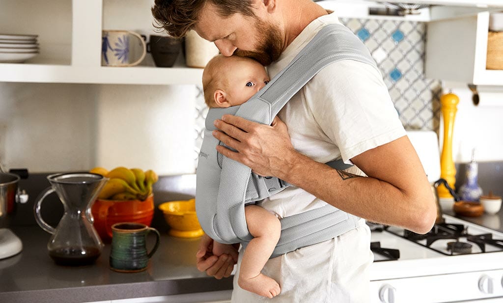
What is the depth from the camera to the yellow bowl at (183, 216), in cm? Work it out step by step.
Edges: (175, 200), (186, 238)
True size across the line of sight ≈ 14.7 cm
Size in pixels = √((186 − 175)² + (238 − 200)²) = 40 px
Focal length ≈ 580 px
Depth = focal length × true size / size in pixels = 580 × 14.7 / 40 = 213.2 cm
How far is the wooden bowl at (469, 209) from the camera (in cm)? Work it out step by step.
Edges: (453, 208), (484, 210)
True size across the line of sight ≈ 13.8 cm
Size in pixels = √((484 − 453)² + (210 − 208)²) = 31 px
Depth = focal length × true size / size in pixels = 580 × 13.8 / 31 = 258.2 cm
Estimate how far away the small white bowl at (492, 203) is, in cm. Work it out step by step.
Edges: (479, 201), (502, 201)
True size across the line of sight ≈ 10.6 cm
Size in pixels = 502 − 479 = 23 px
Depth = focal length × true size / size in pixels = 580 × 10.6 / 23 = 267.3 cm
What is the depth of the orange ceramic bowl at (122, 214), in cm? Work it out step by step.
Edges: (91, 213), (154, 213)
True size across the line of sight ≈ 22.3 cm
Size in pixels = 154 − 91 = 63 px
Depth = focal length × true size / size in pixels = 580 × 22.3 / 63 = 205.3 cm
